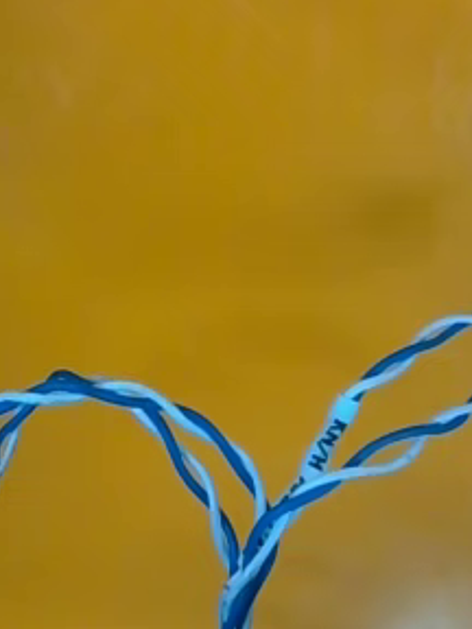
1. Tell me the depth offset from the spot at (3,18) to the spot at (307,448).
26 mm
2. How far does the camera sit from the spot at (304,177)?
141 mm
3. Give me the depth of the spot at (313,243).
144 mm
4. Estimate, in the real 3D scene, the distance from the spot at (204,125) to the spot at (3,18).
35 mm
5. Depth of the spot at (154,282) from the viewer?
145 mm
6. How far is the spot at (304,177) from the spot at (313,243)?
11 mm
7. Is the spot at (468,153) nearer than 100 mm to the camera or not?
no
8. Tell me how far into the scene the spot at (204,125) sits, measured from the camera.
137 mm
